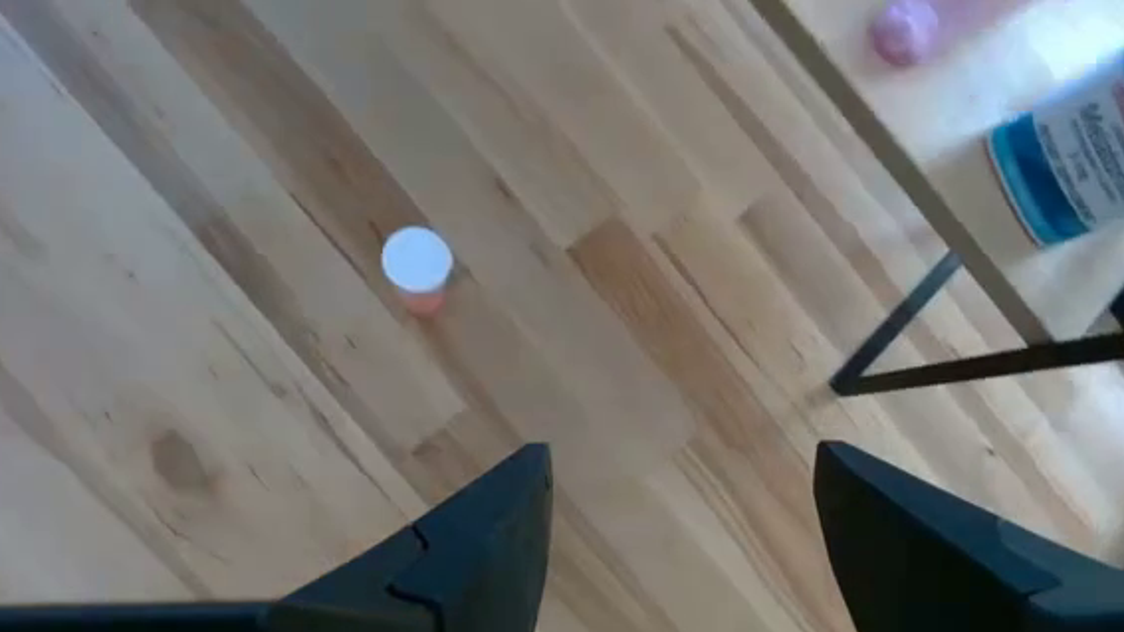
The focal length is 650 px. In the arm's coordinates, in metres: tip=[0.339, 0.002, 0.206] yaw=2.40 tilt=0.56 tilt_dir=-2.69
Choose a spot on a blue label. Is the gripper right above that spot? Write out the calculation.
Blue label: pixel (1097, 139)
Going straight down, the gripper lands at: (555, 464)
Error right in the image ~ 0.142 m
Error up in the image ~ 0.098 m
Image right, in the arm's axes = (cos(yaw), sin(yaw)) = (cos(2.40), sin(2.40)) = (-0.737, 0.675)
Image up, in the arm's axes = (-sin(yaw), cos(yaw)) = (-0.675, -0.737)
Move = error right * image right + error up * image up = 0.142 * (-0.737, 0.675) + 0.098 * (-0.675, -0.737) = (-0.171, 0.024) m
Target = tip + move = (0.339, 0.002) + (-0.171, 0.024) = (0.168, 0.026) m
Length of the move = sqrt((-0.171)**2 + 0.024**2) = 0.173 m
Lined up (within 0.02 m)? 0.173 >= 0.02, so no
